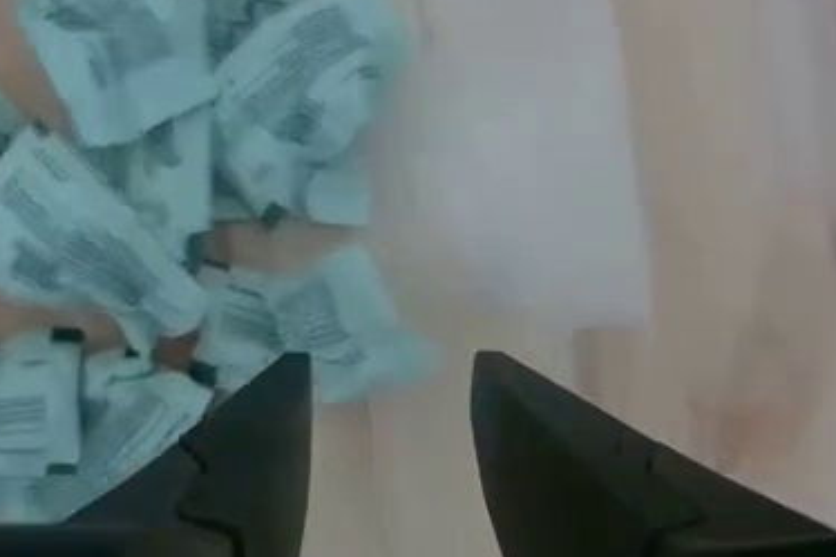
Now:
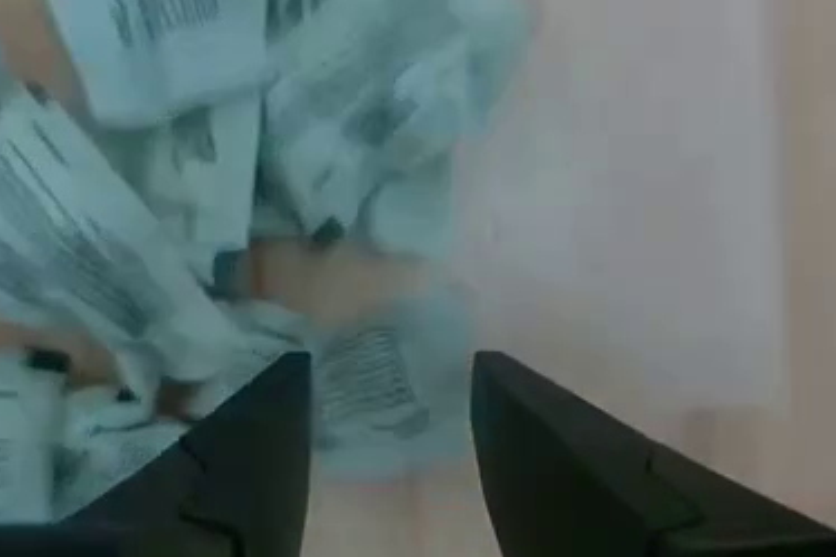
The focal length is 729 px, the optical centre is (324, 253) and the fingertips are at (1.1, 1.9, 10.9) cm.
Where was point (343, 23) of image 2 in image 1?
[265, 49]
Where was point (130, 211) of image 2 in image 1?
[117, 211]
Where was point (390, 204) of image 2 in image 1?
[319, 185]
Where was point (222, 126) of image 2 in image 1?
[180, 136]
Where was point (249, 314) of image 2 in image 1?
[218, 279]
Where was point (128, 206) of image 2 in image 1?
[115, 208]
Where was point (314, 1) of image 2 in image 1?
[243, 33]
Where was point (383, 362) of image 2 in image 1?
[325, 307]
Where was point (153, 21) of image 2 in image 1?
[119, 61]
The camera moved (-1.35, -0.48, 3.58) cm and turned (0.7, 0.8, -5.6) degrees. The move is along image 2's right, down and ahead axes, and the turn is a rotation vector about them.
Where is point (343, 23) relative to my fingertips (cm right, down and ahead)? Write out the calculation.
In image 1: (265, 49)
Lens distortion: small
Corrected for the turn = (265, 49) rotated by (-0.7, -0.8, 5.6) degrees = (275, 53)
Disparity in x = 275 − 343 = -68 px
Pixels from centre = 275 − 324 = -49 px
Depth = (focal length × move right − pixels from centre × move ahead) / disparity = (729 × (-1.35) − (-49) × 3.58) / (-68) = (-984.15 − (-175.42)) / (-68) = -808.73 / (-68) = 11.9 cm
Right of the camera = (x − centre x) × depth / focal length = (343 − 324) × 11.9 / 729 = 0.3 cm
Down from the camera = (y − centre y) × depth / focal length = (23 − 253) × 11.9 / 729 = -3.8 cm
From the fingertips = (right, down, depth) − fingertips = (0.3, -3.8, 11.9) − (1.1, 1.9, 10.9) = (-0.8, -5.7, 1.0) cm
Between the fingers? no
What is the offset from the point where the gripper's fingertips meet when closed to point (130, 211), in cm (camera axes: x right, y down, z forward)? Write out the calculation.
In image 1: (117, 211)
Lens distortion: small
Corrected for the turn = (117, 211) rotated by (-0.7, -0.8, 5.6) degrees = (111, 199)
Disparity in x = 111 − 130 = -19 px
Pixels from centre = 111 − 324 = -213 px
Depth = (focal length × move right − pixels from centre × move ahead) / disparity = (729 × (-1.35) − (-213) × 3.58) / (-19) = (-984.15 − (-762.54)) / (-19) = -221.61 / (-19) = 11.7 cm
Right of the camera = (x − centre x) × depth / focal length = (130 − 324) × 11.7 / 729 = -3.1 cm
Down from the camera = (y − centre y) × depth / focal length = (211 − 253) × 11.7 / 729 = -0.7 cm
From the fingertips = (right, down, depth) − fingertips = (-3.1, -0.7, 11.7) − (1.1, 1.9, 10.9) = (-4.2, -2.6, 0.8) cm
Between the fingers? no
